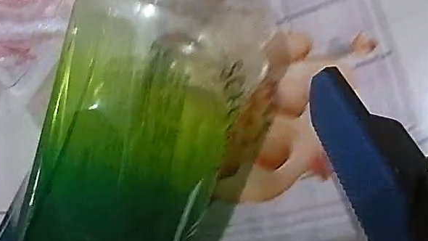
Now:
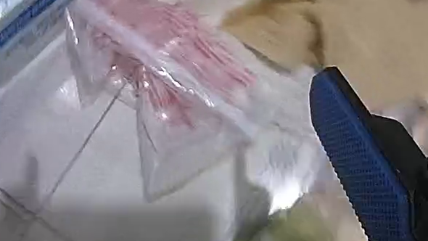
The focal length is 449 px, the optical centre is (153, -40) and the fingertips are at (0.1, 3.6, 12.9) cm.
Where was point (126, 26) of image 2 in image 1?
out of view
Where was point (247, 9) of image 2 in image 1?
out of view
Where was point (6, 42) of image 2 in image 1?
out of view
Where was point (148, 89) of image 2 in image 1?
out of view
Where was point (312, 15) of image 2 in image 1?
out of view
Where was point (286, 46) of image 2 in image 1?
out of view
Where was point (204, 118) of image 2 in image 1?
[38, 45]
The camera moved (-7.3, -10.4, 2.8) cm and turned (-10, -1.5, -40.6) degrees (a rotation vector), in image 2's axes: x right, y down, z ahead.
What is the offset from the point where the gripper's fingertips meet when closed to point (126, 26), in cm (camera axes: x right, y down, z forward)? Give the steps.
Match in image 1: out of view, so can't triangulate
Depth ≈ 23.0 cm
Right of the camera = (x − centre x) × depth ÷ focal length = (126 − 153) × 23.0 ÷ 449 = -1.4 cm
Down from the camera = (y − centre y) × depth ÷ focal length = (26 − (-40)) × 23.0 ÷ 449 = 3.4 cm
From the fingertips = (right, down, depth) − fingertips = (-1.4, 3.4, 23.0) − (0.1, 3.6, 12.9) = (-1.5, -0.2, 10.1) cm
Between the fingers? no
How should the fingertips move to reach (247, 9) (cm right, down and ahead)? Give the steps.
Match in image 1: out of view, so can't triangulate
Depth ≈ 20.7 cm
Right of the camera = (x − centre x) × depth ÷ focal length = (247 − 153) × 20.7 ÷ 449 = 4.3 cm
Down from the camera = (y − centre y) × depth ÷ focal length = (9 − (-40)) × 20.7 ÷ 449 = 2.3 cm
From the fingertips = (right, down, depth) − fingertips = (4.3, 2.3, 20.7) − (0.1, 3.6, 12.9) = (4.2, -1.3, 7.8) cm
Between the fingers? no
